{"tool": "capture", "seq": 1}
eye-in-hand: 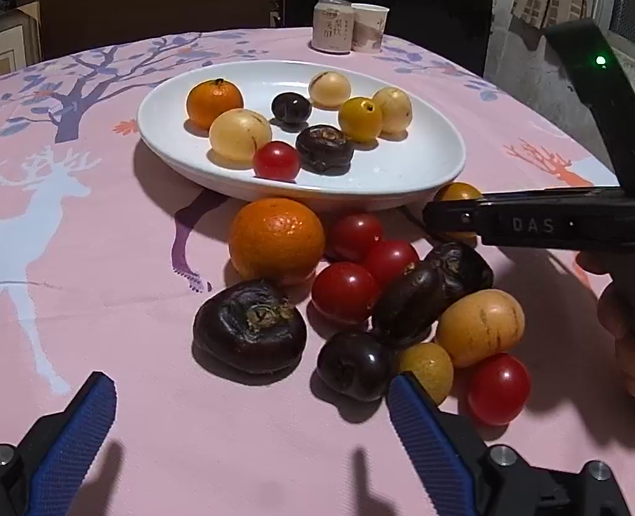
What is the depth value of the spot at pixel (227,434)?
Around 13.5 centimetres

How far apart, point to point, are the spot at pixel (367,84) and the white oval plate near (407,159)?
Around 12.4 centimetres

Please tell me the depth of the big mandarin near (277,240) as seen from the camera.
Around 17.0 centimetres

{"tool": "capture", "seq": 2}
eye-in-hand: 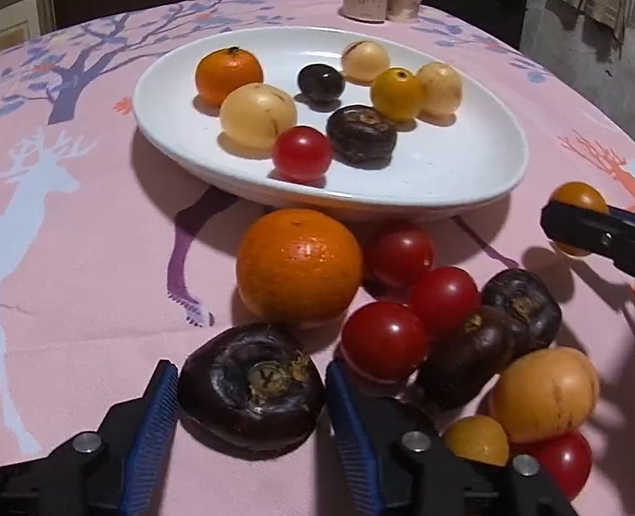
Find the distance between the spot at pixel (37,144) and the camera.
Around 21.5 centimetres

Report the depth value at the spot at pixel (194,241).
Around 17.3 centimetres

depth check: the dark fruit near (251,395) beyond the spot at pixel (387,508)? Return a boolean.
True

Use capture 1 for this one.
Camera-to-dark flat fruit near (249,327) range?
Around 15.2 centimetres

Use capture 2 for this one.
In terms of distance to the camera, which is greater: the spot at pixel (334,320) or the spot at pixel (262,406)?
The spot at pixel (334,320)

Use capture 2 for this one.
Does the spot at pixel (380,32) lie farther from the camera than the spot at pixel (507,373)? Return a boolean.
True

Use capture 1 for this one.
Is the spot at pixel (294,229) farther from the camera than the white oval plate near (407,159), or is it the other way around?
The white oval plate near (407,159)

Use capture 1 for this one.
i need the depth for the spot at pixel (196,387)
Around 14.7 centimetres

